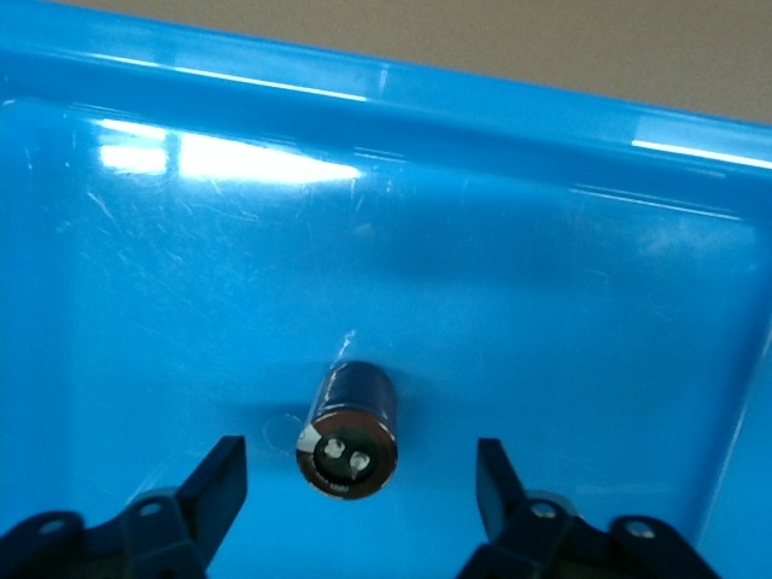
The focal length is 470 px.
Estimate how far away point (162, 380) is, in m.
0.177
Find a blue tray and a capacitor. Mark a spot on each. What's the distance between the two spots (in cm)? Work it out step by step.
Blue tray: at (579, 314), depth: about 17.2 cm
Capacitor: at (350, 428), depth: about 13.8 cm
Difference in the image plane: about 8.8 cm
Depth difference = 17.2 - 13.8 = 3.4 cm
Total distance = sqrt(difference in the image plane^2 + depth difference^2) = sqrt(8.8^2 + 3.4^2) = 9.4 cm
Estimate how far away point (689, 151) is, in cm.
13.3
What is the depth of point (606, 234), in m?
0.165
